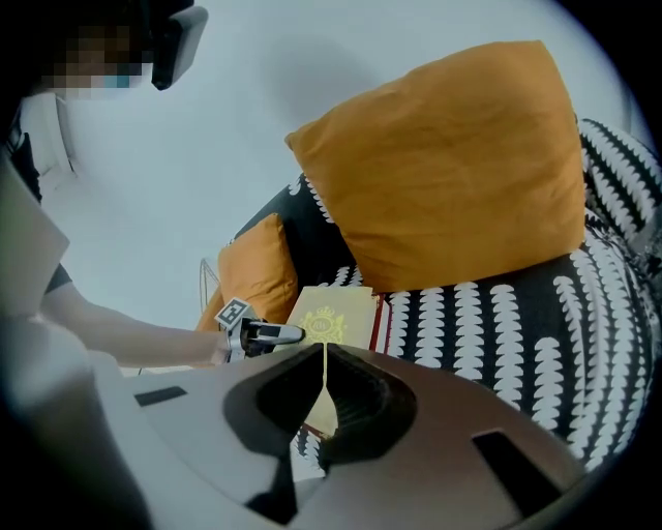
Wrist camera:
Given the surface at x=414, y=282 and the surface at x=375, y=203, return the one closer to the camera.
the surface at x=375, y=203
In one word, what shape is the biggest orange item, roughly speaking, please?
Rectangular
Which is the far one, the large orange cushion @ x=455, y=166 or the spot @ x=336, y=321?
the spot @ x=336, y=321
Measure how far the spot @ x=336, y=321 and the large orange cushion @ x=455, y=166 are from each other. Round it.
approx. 28 centimetres
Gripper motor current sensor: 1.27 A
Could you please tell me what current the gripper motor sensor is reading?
1.27 A
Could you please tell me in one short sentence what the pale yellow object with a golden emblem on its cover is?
It appears to be a book.
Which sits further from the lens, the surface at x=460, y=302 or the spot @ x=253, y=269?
the spot @ x=253, y=269
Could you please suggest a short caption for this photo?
Gripper reaching toward a cushioned, patterned seat
